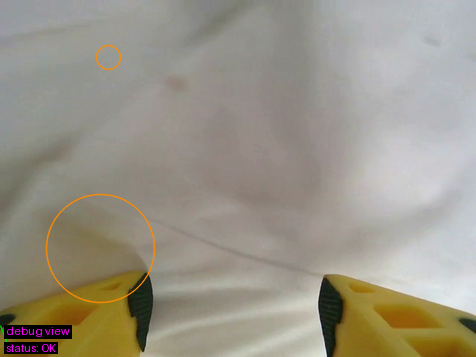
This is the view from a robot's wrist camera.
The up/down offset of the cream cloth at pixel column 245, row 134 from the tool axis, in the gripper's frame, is 0.041 m up.
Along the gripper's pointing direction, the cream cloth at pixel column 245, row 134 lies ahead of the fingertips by 0.033 m.
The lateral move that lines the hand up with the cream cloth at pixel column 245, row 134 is 0.003 m right.
